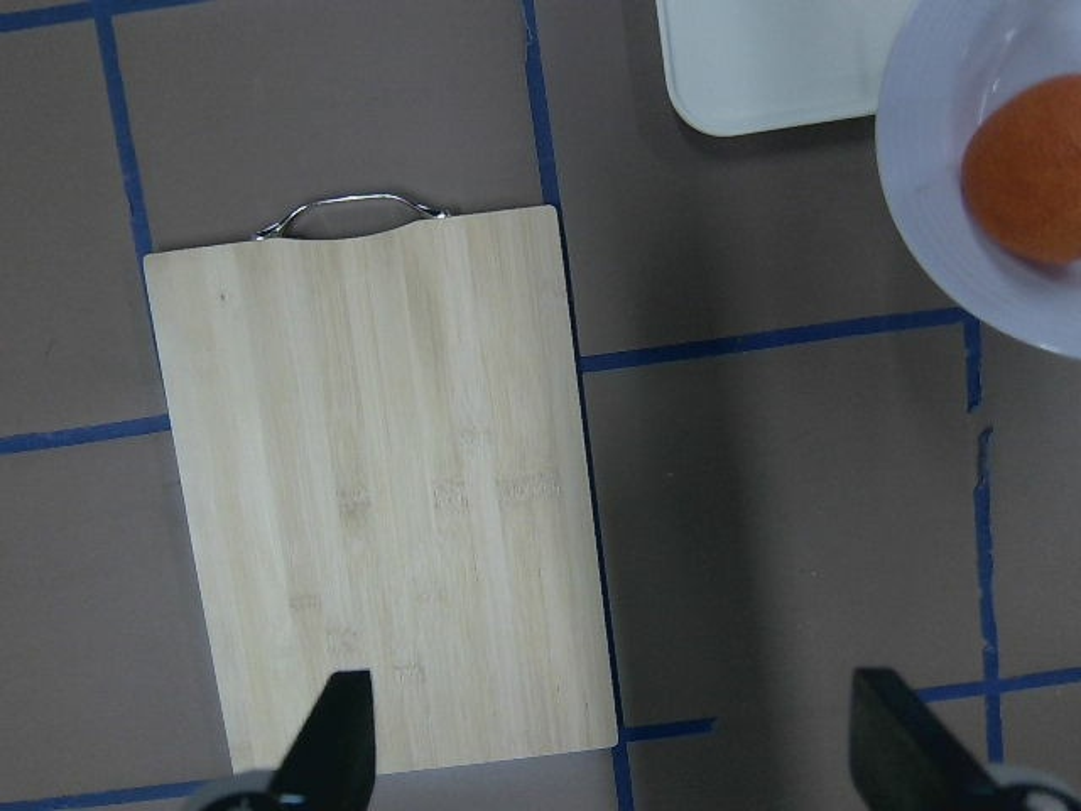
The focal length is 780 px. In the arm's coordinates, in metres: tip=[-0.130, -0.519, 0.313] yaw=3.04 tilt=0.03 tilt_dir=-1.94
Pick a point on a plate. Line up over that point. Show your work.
Plate: pixel (966, 54)
Spot straight below the gripper: (565, 462)
Offset right in the image ~ 0.200 m
Offset up in the image ~ 0.207 m
Image right, in the arm's axes = (cos(yaw), sin(yaw)) = (cos(3.04), sin(3.04)) = (-0.995, 0.101)
Image up, in the arm's axes = (-sin(yaw), cos(yaw)) = (-0.101, -0.995)
Move = offset right * image right + offset up * image up = 0.200 * (-0.995, 0.101) + 0.207 * (-0.101, -0.995) = (-0.220, -0.186) m
New position = tip + move = (-0.130, -0.519) + (-0.220, -0.186) = (-0.350, -0.705) m
Distance to move = sqrt((-0.220)**2 + (-0.186)**2) = 0.288 m
Lined up before moving (within 0.02 m)? 0.288 >= 0.02, so no
